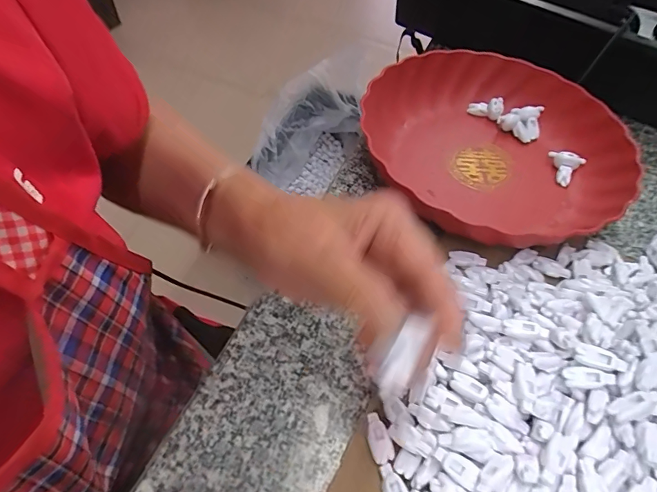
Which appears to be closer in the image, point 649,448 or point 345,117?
point 649,448

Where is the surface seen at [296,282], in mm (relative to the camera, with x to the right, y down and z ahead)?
(-15, 18, 215)

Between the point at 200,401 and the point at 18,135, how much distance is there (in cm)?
17.4

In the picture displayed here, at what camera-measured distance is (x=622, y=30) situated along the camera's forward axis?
1.437 feet

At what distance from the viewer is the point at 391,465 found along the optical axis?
24.4cm

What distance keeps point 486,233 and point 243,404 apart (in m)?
0.203

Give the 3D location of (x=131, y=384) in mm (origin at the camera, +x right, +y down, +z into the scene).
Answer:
(-105, 74, 241)

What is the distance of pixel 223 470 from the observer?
0.254 m

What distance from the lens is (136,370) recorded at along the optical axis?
0.244 m

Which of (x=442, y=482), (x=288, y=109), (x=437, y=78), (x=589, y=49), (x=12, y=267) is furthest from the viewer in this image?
(x=288, y=109)

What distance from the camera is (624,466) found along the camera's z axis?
0.703 feet

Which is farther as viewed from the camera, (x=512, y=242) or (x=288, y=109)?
(x=288, y=109)

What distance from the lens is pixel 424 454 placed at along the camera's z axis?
9.36 inches

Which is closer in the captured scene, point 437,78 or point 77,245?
point 77,245

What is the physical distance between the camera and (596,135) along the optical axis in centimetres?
39.8

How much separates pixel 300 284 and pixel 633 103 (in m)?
0.571

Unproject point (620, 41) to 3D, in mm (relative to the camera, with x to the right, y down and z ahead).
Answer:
(326, -229, 446)

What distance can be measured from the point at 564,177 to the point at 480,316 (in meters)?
0.200

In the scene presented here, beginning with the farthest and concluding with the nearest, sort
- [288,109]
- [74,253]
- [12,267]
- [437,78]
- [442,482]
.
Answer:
[288,109]
[437,78]
[442,482]
[74,253]
[12,267]

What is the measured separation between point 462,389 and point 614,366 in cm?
9.2

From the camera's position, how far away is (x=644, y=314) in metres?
0.276

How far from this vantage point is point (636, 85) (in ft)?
1.642

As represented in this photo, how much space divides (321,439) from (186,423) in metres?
0.082
